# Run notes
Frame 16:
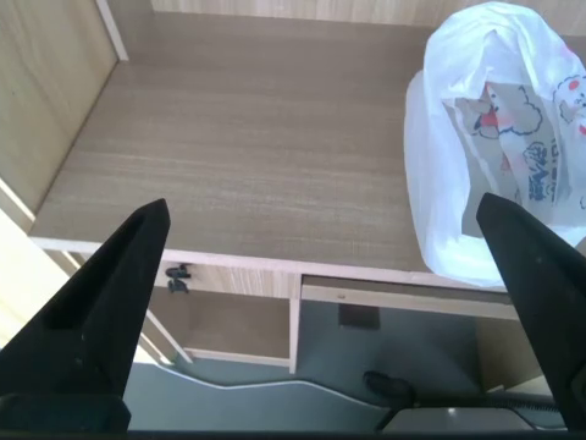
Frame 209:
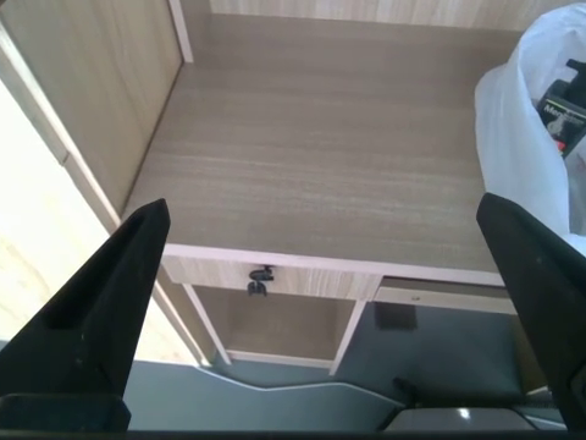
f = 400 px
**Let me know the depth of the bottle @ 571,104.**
446mm

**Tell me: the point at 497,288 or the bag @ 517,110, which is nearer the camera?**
the bag @ 517,110

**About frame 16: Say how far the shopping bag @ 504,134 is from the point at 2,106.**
584mm

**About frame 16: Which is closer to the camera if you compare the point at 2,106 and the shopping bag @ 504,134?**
the point at 2,106

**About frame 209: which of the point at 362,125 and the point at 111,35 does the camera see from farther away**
the point at 362,125

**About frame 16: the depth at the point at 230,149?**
515mm

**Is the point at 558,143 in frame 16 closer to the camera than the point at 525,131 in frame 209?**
no

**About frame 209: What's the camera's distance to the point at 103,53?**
394mm

